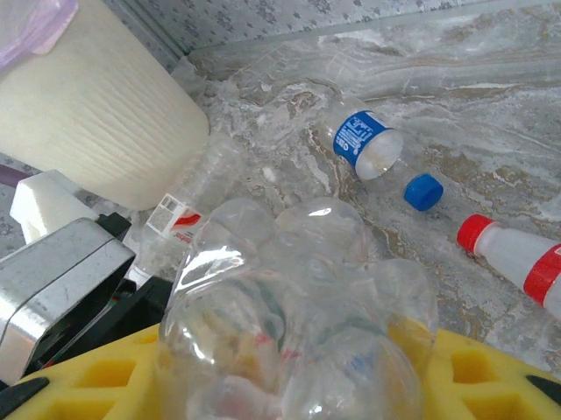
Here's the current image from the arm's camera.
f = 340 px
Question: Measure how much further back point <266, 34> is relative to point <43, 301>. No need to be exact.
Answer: 22 in

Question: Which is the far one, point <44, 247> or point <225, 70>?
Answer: point <225, 70>

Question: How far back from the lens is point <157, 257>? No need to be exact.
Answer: 17 in

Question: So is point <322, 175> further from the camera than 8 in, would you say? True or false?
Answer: true

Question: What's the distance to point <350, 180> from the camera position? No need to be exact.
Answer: 15 in

